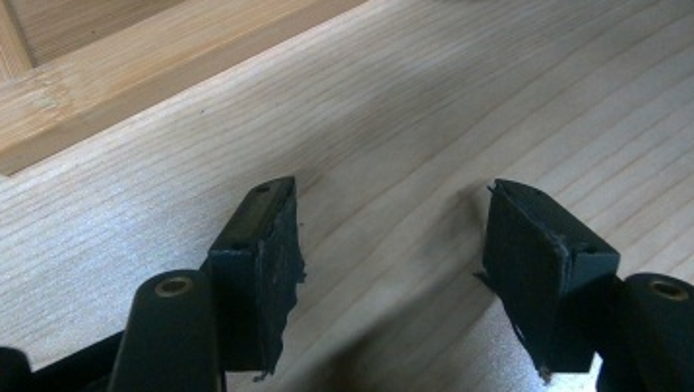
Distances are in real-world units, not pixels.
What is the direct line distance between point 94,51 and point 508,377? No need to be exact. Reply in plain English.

Estimated: 14 cm.

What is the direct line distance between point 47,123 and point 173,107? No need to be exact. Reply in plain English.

Estimated: 3 cm.

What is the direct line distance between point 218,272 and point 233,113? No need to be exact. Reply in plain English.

Estimated: 7 cm.

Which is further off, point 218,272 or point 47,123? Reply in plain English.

The more distant is point 47,123.

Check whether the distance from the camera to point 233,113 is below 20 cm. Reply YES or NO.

YES.

